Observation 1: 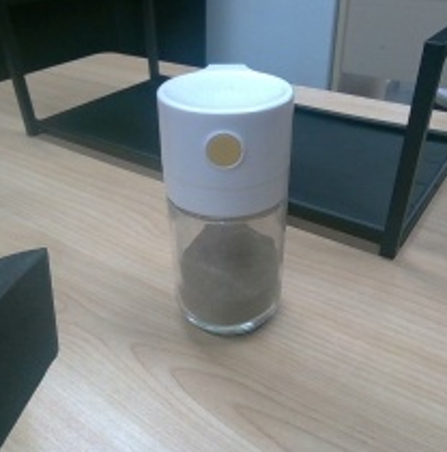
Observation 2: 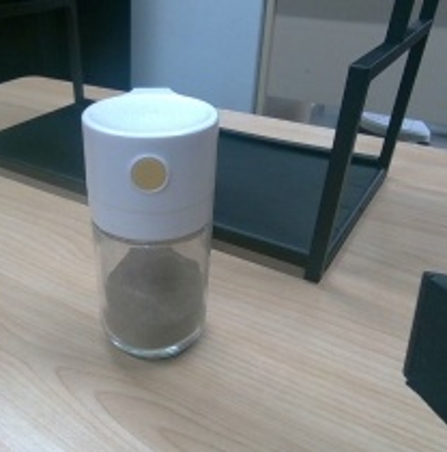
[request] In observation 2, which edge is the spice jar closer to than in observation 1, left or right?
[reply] Left.
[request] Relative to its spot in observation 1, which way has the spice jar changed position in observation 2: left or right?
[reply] Left.
